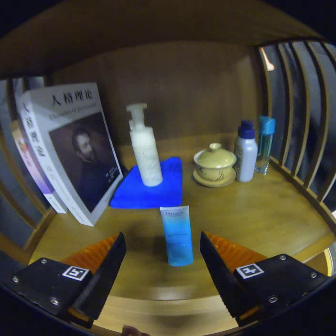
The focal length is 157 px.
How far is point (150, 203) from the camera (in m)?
0.27
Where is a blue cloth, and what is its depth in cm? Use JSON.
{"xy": [147, 190], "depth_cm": 28.9}
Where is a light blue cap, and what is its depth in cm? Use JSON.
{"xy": [267, 125], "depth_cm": 24.2}
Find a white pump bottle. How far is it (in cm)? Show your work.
Position in the image: (145, 147)
Edge pixels: (132, 147), (155, 142)
Size in pixels = sqrt((155 - 132)^2 + (147 - 142)^2) = 24 px
Actual size: about 4.2 cm
Distance = focal length * actual size / size in pixels = 157 * 4.2 / 24 = 27.5 cm
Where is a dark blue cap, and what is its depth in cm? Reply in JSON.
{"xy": [246, 130], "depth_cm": 23.8}
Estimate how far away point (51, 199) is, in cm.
26.0
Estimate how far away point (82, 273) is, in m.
0.06
